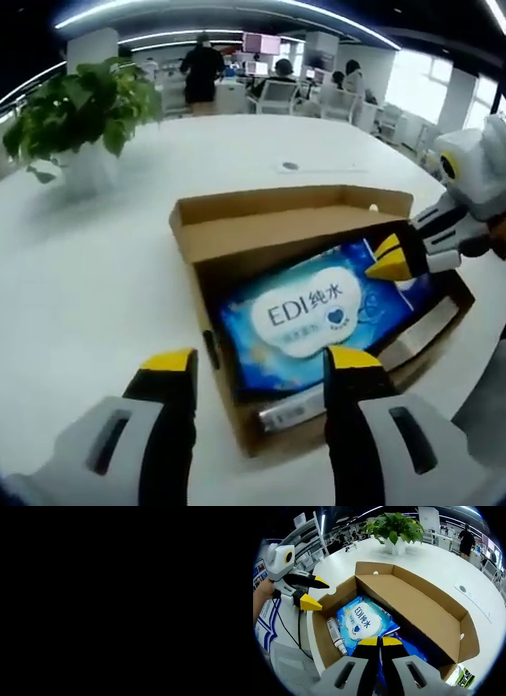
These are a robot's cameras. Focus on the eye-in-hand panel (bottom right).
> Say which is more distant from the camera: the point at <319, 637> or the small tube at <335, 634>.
The more distant is the small tube at <335, 634>.
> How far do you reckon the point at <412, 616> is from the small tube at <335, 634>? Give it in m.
roughly 0.182 meters
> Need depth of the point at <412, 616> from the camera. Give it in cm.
Maybe 12.0 centimeters.
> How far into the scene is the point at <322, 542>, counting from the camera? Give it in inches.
Roughly 47.8 inches.
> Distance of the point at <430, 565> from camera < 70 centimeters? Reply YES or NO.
YES
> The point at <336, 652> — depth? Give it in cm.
Estimated at 14.4 centimeters.
